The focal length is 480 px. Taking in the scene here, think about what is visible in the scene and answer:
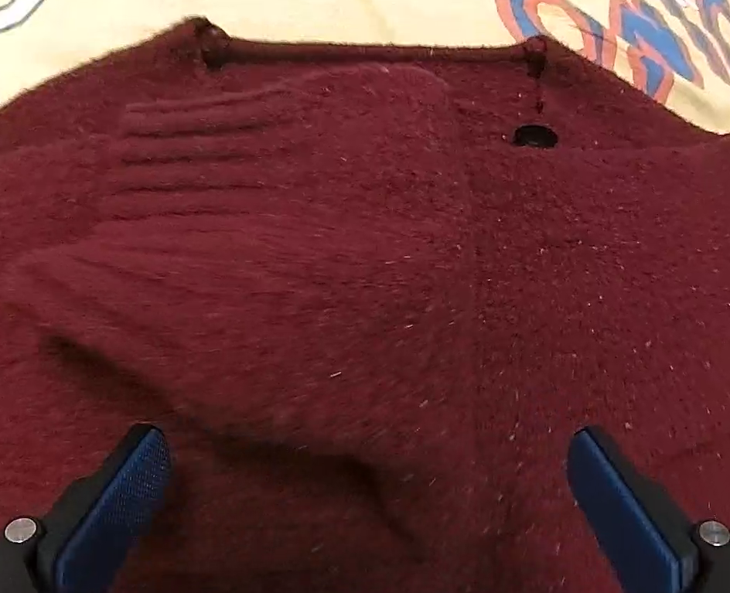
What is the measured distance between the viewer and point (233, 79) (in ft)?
0.601

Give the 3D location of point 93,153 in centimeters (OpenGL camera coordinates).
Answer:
(-10.7, 5.6, -16.0)

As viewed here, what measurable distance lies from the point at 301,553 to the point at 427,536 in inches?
1.66

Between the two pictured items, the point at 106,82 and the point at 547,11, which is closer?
the point at 106,82

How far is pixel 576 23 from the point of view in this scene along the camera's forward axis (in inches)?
9.77

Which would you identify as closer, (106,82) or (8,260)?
(8,260)

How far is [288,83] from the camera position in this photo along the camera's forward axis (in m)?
0.163

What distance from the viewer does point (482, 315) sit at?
169 millimetres

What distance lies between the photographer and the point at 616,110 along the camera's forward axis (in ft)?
0.695

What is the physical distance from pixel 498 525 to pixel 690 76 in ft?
1.049

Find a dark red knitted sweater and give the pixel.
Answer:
(361, 249)

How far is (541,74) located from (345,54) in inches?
3.93

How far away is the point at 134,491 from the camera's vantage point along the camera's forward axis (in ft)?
0.305

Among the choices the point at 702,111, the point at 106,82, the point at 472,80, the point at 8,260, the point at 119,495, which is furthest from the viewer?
the point at 702,111

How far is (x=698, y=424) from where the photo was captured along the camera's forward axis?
0.546ft

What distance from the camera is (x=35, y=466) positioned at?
131 millimetres

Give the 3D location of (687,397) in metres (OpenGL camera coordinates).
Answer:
(0.141, -0.045, -0.170)

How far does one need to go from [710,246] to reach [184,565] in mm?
266
